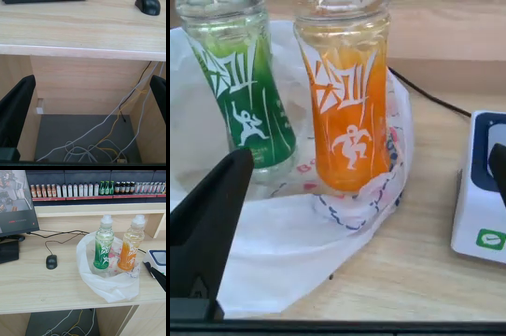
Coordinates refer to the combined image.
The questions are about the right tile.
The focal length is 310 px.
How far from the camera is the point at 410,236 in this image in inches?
10.00

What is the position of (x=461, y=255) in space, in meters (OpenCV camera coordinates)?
(0.097, 0.069, 0.236)

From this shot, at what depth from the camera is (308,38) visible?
0.196 m

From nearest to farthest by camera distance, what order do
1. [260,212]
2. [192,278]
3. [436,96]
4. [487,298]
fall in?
[192,278], [487,298], [260,212], [436,96]

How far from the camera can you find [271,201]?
25.4 centimetres

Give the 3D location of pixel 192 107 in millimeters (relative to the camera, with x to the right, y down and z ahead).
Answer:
(-154, -65, 327)

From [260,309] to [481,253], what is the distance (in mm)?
161

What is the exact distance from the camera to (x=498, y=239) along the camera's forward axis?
0.213 m

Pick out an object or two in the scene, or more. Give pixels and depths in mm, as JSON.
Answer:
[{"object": "green bottle", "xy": [240, 88], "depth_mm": 259}, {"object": "white barcode scanner", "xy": [485, 207], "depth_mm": 206}]

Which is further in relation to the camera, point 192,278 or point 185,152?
point 185,152

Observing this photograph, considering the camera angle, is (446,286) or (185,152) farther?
(185,152)

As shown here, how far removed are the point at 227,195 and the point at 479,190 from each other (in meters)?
0.174

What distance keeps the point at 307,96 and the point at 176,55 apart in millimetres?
155

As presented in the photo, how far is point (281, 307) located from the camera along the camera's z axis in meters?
0.191

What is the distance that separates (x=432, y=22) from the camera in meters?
0.512

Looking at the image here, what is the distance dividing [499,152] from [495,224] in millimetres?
119

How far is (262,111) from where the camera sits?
0.280m

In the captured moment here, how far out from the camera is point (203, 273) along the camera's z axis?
8.0 cm
